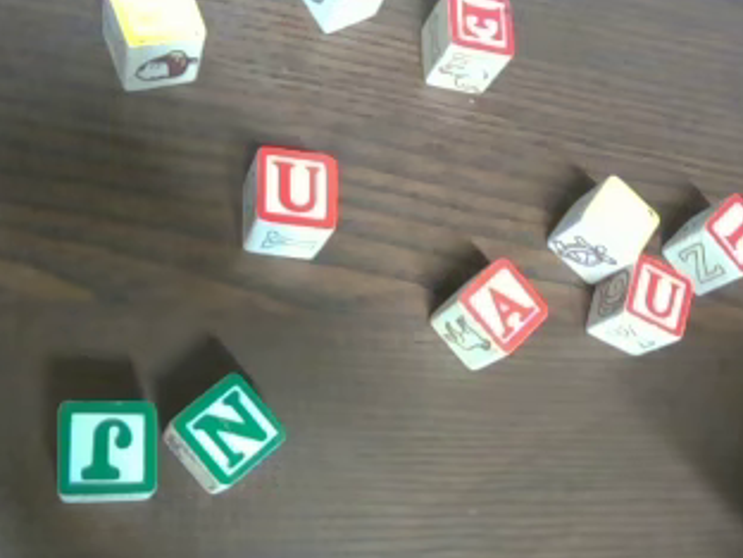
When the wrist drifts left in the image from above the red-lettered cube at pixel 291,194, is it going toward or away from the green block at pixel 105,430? toward
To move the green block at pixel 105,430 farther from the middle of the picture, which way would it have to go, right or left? left
